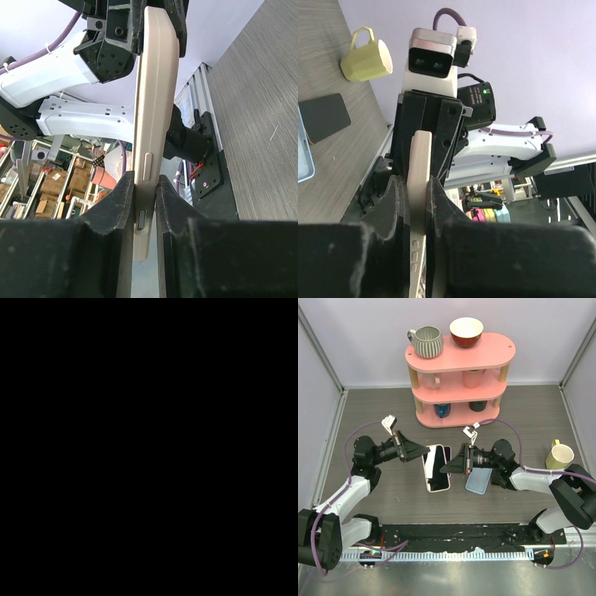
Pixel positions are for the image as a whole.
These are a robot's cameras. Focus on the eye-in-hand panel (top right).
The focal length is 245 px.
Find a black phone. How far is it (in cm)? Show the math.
Position in the image: (325, 116)
Edge pixels: (318, 97), (332, 134)
Span in pixels = sqrt((332 - 318)^2 + (134 - 97)^2) = 40 px
True span ≈ 7.6 cm
Depth = focal length * true span / span in pixels = 245 * 7.6 / 40 = 46.5 cm
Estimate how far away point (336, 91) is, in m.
0.55
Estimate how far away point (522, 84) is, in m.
0.76
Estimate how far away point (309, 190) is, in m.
0.40
